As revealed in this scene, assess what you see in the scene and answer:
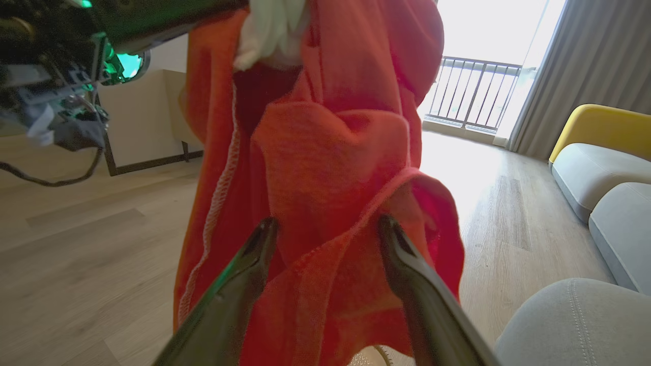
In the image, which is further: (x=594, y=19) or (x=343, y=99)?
(x=594, y=19)

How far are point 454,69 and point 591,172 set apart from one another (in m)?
2.171

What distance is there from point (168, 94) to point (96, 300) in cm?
108.5

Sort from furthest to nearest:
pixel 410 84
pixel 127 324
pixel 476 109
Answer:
1. pixel 476 109
2. pixel 127 324
3. pixel 410 84

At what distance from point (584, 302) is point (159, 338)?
814 mm

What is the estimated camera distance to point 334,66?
10.9 cm

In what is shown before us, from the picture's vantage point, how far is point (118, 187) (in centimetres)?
112.9

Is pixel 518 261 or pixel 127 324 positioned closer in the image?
pixel 127 324

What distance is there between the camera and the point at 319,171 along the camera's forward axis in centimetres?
9.7

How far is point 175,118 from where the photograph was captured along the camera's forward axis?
4.606 ft

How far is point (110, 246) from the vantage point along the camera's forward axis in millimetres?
801

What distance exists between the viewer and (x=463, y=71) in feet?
9.981

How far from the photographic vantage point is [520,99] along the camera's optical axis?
9.099 ft

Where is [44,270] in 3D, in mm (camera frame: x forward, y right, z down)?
(684, -809, 254)

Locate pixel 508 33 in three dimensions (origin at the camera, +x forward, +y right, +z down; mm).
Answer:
(2678, 2017, -1636)

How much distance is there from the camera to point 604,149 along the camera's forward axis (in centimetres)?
163.8

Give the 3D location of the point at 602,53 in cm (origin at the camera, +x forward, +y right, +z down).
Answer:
(224.1, 265.2, -123.0)

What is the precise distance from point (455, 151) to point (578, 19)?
5.624ft

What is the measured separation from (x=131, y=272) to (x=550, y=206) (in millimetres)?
2124

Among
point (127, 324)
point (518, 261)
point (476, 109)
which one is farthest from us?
point (476, 109)

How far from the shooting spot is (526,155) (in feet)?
9.010

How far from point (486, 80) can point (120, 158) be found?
3.567 meters

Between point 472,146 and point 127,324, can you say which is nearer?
point 127,324
